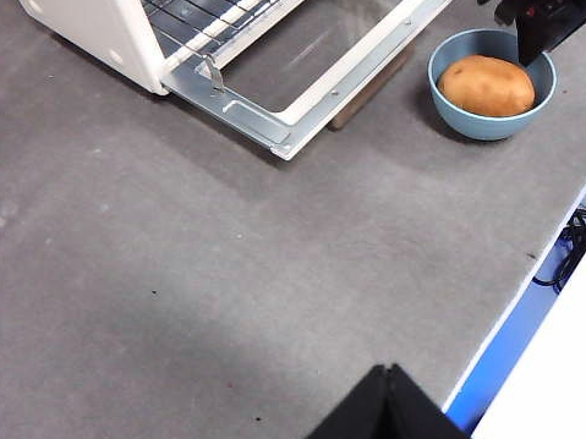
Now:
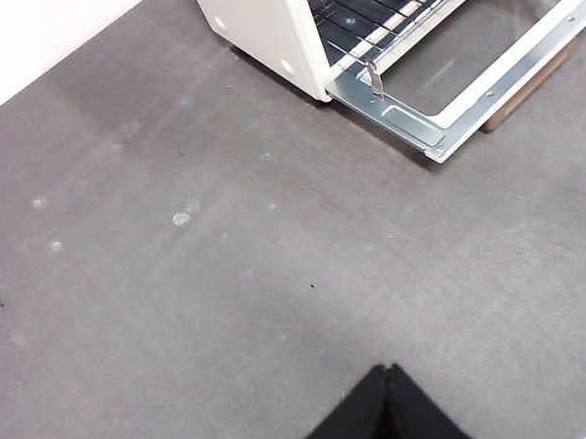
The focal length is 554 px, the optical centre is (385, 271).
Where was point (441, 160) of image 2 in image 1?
[288, 158]
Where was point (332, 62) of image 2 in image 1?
[167, 54]
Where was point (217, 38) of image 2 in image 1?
[34, 23]
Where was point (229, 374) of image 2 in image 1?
[59, 395]
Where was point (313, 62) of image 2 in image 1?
[145, 53]
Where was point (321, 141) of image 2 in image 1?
[159, 137]
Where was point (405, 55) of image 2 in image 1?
[247, 50]
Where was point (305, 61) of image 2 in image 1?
[135, 51]
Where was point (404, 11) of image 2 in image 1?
[243, 5]
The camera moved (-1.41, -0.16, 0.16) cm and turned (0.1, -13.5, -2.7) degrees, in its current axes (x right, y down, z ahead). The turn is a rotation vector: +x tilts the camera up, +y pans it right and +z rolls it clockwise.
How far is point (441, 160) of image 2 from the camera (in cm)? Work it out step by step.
In image 1: (288, 158)
Lens distortion: small
Without the rotation = (288, 158) rotated by (-0.1, 13.5, 2.7) degrees = (425, 159)
Shift in x = 425 - 441 = -16 px
Pixels from centre = 425 - 385 = 40 px
Depth = (focal length × move right - pixels from centre × move ahead) / shift = (554 × (-1.41) - 40 × 0.16) / (-16) = (-781.14 - 6.4) / (-16) = -787.54 / (-16) = 49.2 cm
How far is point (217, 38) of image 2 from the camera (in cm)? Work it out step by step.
In image 1: (34, 23)
Lens distortion: small
Without the rotation = (34, 23) rotated by (-0.1, 13.5, 2.7) degrees = (206, 39)
Shift in x = 206 - 217 = -11 px
Pixels from centre = 206 - 385 = -179 px
Depth = (focal length × move right - pixels from centre × move ahead) / shift = (554 × (-1.41) - (-179) × 0.16) / (-11) = (-781.14 - (-28.64)) / (-11) = -752.5 / (-11) = 68.4 cm
